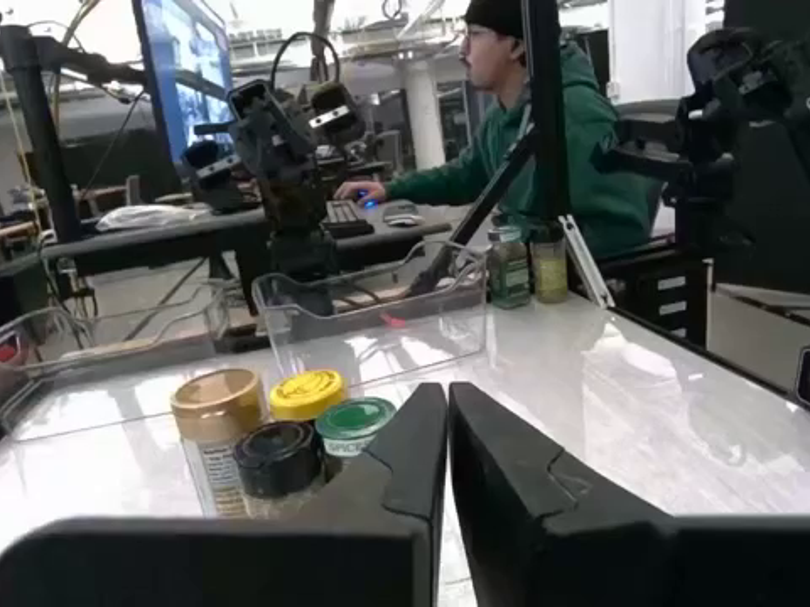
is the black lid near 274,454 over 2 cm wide Yes.
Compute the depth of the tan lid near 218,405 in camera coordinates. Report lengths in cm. About 33.4 cm.
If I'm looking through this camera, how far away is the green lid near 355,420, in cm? About 29.6 cm.
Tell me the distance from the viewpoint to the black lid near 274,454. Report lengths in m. About 0.281 m.
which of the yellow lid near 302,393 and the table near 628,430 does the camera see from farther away The table.
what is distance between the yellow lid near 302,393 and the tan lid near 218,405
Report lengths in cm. About 5.2 cm.
